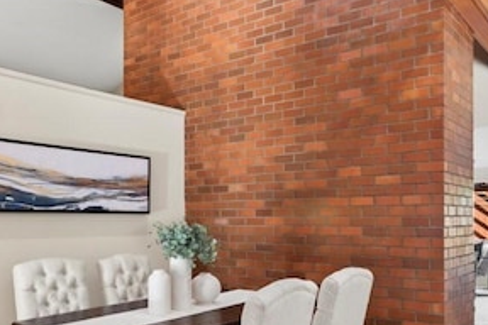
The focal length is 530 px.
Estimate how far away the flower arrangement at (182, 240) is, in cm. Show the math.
Endpoints: (155, 235), (218, 244)
Actual span ≈ 37.9 cm
Span in pixels = √((218 - 155)² + (244 - 235)²) = 64 px
Depth = focal length · actual span / span in pixels = 530 · 37.9 / 64 = 313.9 cm
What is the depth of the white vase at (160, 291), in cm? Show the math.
Endpoints: (159, 269), (159, 315)
Actual span ≈ 25.2 cm
Span in pixels = 315 - 269 = 46 px
Depth = focal length · actual span / span in pixels = 530 · 25.2 / 46 = 290.3 cm
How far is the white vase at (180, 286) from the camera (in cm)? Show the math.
Endpoints: (180, 257), (180, 310)
Actual span ≈ 31.0 cm
Span in pixels = 310 - 257 = 53 px
Depth = focal length · actual span / span in pixels = 530 · 31.0 / 53 = 310.0 cm
